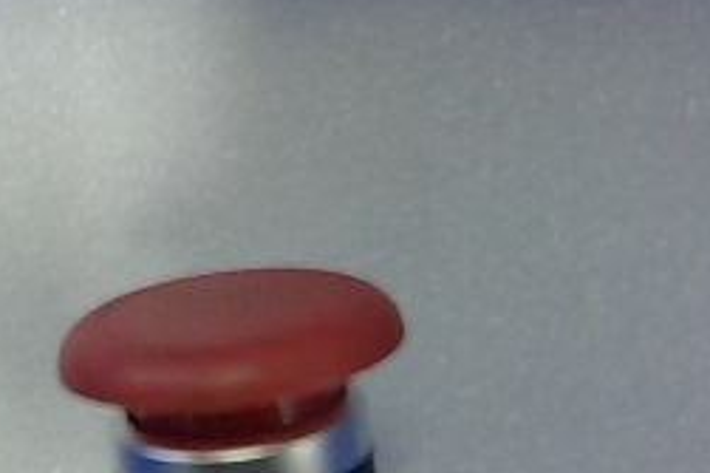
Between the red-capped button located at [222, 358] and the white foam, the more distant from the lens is the white foam.
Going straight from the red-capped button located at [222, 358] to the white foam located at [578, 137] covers three inches.
